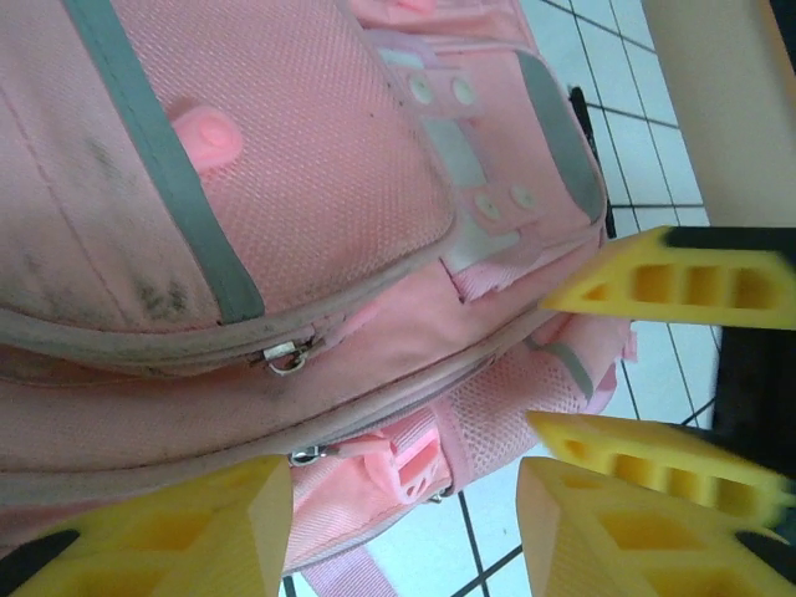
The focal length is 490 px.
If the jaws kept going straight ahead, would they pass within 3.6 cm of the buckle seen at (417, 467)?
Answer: No
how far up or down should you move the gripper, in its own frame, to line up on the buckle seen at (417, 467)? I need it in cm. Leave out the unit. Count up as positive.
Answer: -5.7
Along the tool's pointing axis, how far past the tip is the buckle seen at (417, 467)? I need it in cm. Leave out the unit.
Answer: 6.0
